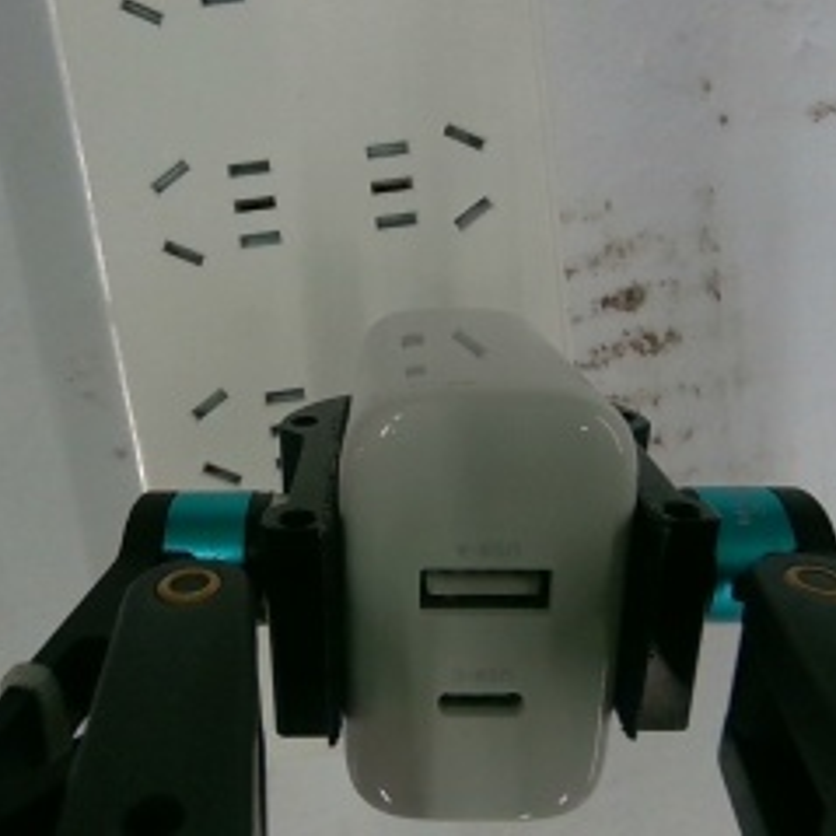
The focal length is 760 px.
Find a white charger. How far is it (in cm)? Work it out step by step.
Location: (487, 445)
Edges: (348, 564), (620, 564)
Size in pixels = 620 - 348 = 272 px
Actual size ≈ 2.9 cm
Depth = focal length · actual size / size in pixels = 760 · 2.9 / 272 = 8.1 cm
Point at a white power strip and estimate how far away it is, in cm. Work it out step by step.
Location: (313, 134)
Edges: (102, 248), (552, 208)
Size in pixels = √((552 - 102)² + (248 - 208)²) = 452 px
Actual size ≈ 8.3 cm
Depth = focal length · actual size / size in pixels = 760 · 8.3 / 452 = 14.0 cm
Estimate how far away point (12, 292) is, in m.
0.167
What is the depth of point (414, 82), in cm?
13.6
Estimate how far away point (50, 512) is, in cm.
17.6
